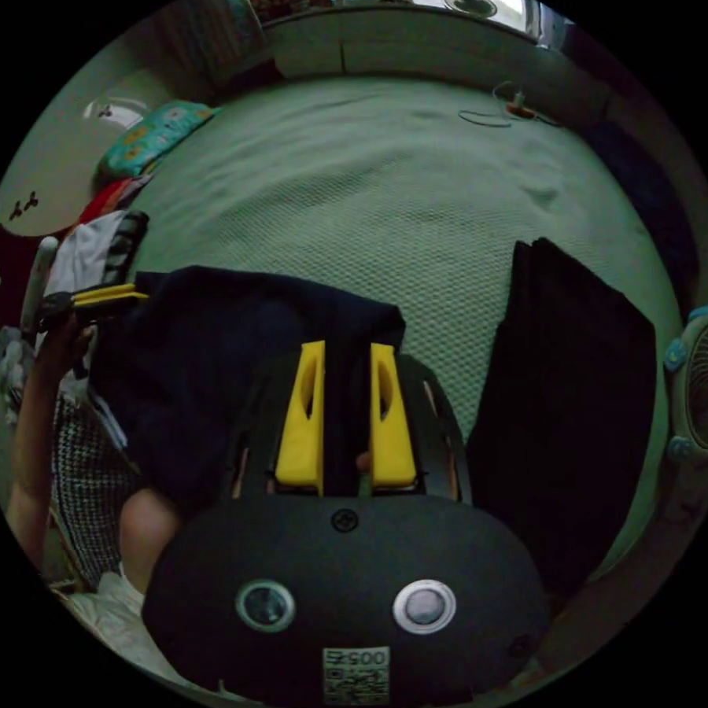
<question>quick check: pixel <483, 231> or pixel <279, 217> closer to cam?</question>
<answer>pixel <483, 231></answer>
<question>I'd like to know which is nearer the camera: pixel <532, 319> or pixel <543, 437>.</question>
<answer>pixel <543, 437></answer>
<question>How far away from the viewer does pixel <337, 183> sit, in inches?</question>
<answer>10.8</answer>
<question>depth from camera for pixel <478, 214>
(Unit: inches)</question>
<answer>9.2</answer>
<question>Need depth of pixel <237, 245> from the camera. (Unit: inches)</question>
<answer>10.8</answer>
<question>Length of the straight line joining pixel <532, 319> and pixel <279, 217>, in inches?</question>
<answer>13.4</answer>
